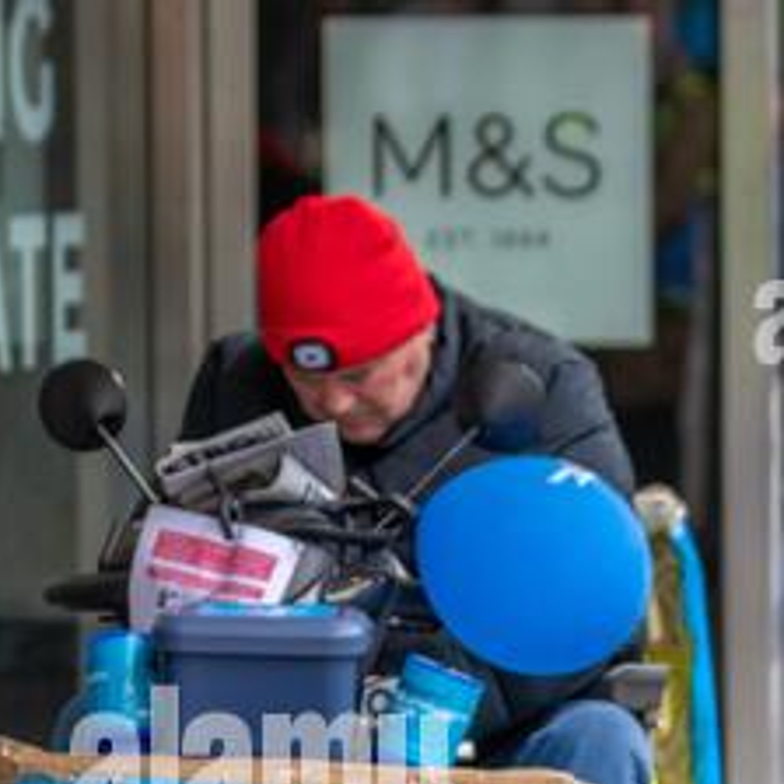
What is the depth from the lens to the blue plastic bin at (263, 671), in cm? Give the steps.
Edge pixels: (152, 649), (374, 649)
True size across the view ≈ 32.0 cm
Size in the image = 374 - 152 = 222 px
Focal length ≈ 8560 px
Depth = focal length · true size / size in the image = 8560 · 32.0 / 222 = 1233.9 cm
